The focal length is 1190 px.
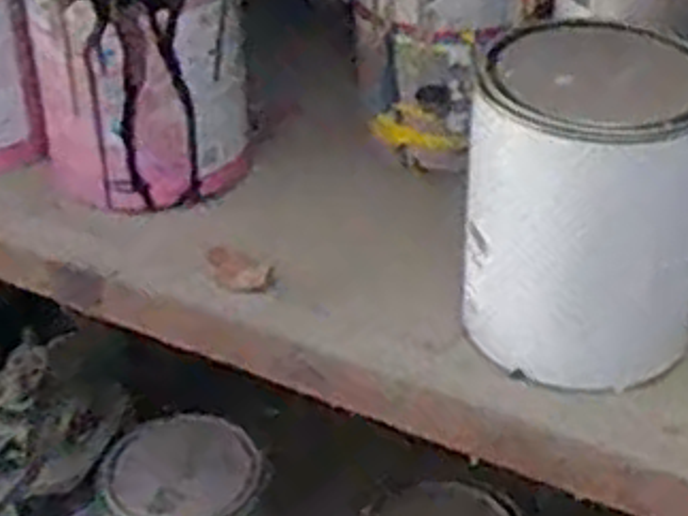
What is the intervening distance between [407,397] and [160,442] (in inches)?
13.39

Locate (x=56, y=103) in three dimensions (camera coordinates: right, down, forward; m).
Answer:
(-0.148, -0.080, 0.625)

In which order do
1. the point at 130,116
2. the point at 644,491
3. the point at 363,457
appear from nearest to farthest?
the point at 644,491 < the point at 130,116 < the point at 363,457

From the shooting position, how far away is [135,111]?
23.53 inches

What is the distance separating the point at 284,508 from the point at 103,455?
124 mm

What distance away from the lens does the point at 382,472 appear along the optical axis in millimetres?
803

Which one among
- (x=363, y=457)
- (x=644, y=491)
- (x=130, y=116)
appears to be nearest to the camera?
(x=644, y=491)

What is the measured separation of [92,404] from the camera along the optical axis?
2.654 ft

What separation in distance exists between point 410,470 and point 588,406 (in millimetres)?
302

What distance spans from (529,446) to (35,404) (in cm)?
40.7

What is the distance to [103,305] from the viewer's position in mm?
585

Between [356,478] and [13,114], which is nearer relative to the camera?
[13,114]

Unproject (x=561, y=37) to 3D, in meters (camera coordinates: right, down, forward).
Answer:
(0.096, -0.097, 0.517)

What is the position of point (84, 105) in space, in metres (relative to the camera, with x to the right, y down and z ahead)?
(-0.131, -0.077, 0.610)

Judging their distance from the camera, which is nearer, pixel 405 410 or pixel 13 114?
pixel 405 410

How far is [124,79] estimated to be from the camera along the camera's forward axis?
0.587 metres

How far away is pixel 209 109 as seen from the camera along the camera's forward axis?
0.625 meters

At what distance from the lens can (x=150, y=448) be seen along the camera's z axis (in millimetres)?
813

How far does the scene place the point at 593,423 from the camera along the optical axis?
0.501 m

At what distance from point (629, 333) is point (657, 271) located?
0.033 m

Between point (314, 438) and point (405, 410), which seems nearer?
point (405, 410)

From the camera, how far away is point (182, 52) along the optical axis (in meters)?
0.593

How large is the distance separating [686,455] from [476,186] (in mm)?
143
